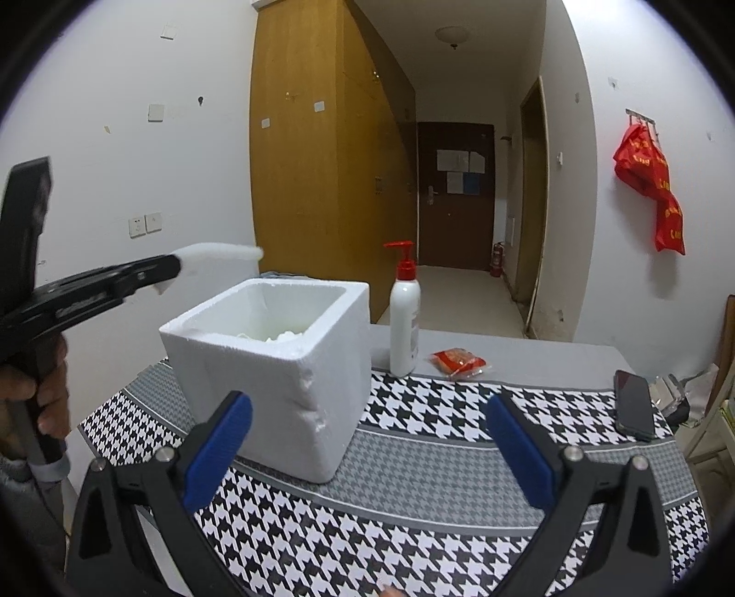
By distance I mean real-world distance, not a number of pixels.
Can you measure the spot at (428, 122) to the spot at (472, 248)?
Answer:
I get 1.86 meters.
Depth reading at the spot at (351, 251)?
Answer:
I'd estimate 1.64 meters.
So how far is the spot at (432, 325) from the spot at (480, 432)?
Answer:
Roughly 2.00 meters in a straight line.
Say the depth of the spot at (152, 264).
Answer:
It's about 0.16 meters away.
